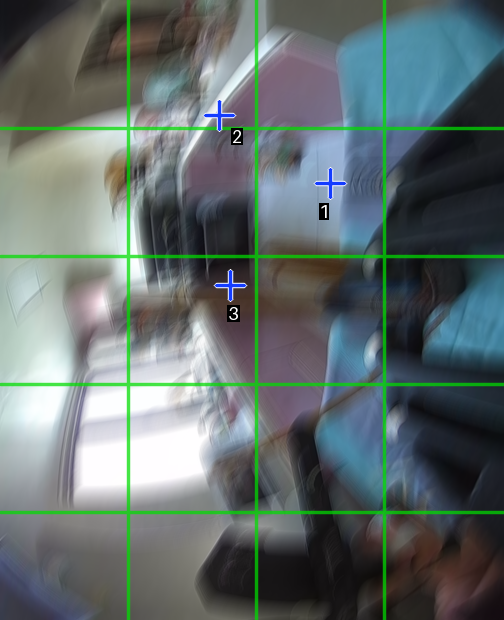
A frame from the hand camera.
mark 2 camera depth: 0.8 metres.
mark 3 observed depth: 2.5 metres.
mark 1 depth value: 1.3 metres.
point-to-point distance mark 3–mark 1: 1.5 metres.
